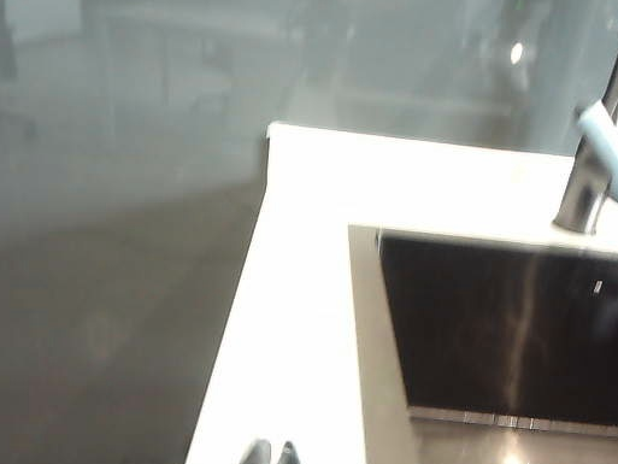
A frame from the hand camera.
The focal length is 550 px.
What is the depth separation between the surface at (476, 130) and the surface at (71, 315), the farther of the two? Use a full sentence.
The depth of the surface at (71, 315) exceeds that of the surface at (476, 130) by 4.0 in.
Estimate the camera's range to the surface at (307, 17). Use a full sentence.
The distance between the lens and the surface at (307, 17) is 22.9 in.
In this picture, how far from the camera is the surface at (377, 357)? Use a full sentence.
The picture puts the surface at (377, 357) at a depth of 11.8 in.
